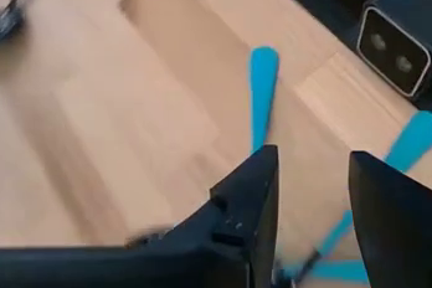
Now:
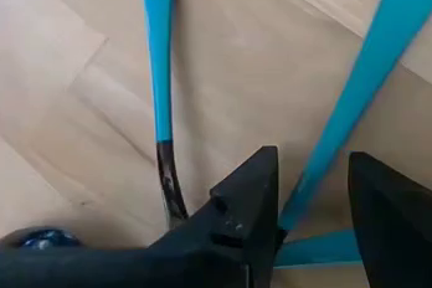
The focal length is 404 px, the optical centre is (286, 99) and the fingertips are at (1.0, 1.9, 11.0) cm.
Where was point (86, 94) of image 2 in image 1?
[203, 162]
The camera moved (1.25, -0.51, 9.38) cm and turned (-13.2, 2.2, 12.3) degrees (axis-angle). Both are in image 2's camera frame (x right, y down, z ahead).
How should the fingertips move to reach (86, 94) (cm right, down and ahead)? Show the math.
In image 1: (203, 162)
Lens distortion: small
Without the rotation = (203, 162) rotated by (13.2, -2.2, -12.3) degrees = (193, 87)
Parallax in x = 193 − 86 = 107 px
Pixels from centre = 193 − 286 = -93 px
Depth = (focal length × move right − pixels from centre × move ahead) ÷ parallax = (404 × 1.25 − (-93) × 9.38) ÷ 107 = (505 − (-872.34)) ÷ 107 = 1377.34 ÷ 107 = 12.9 cm
Right of the camera = (x − centre x) × depth ÷ focal length = (86 − 286) × 12.9 ÷ 404 = -6.4 cm
Down from the camera = (y − centre y) × depth ÷ focal length = (94 − 99) × 12.9 ÷ 404 = -0.2 cm
Offset = (right, down, depth) − fingertips = (-6.4, -0.2, 12.9) − (1.0, 1.9, 11.0) = (-7.4, -2.1, 1.9) cm
If I closed now, would that point be between the fingertips? no
